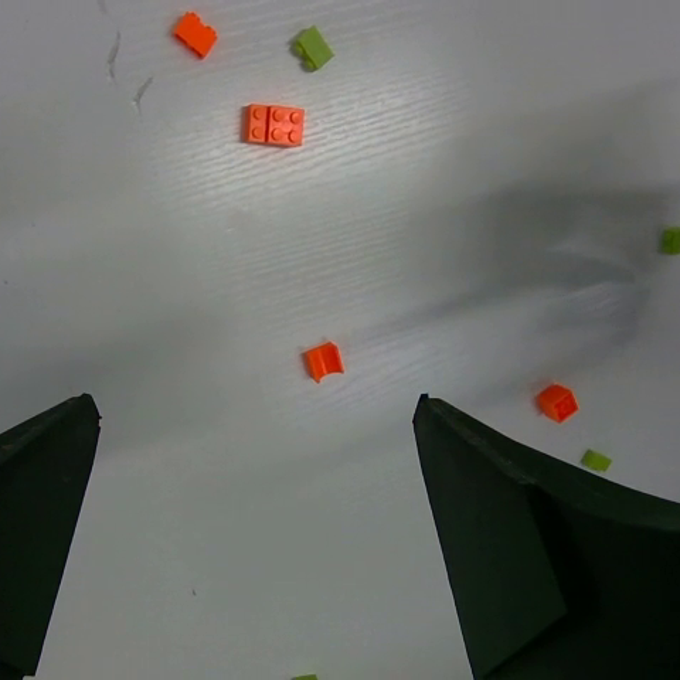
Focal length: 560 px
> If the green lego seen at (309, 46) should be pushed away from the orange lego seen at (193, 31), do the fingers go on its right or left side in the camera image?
left
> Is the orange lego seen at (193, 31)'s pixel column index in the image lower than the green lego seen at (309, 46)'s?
yes
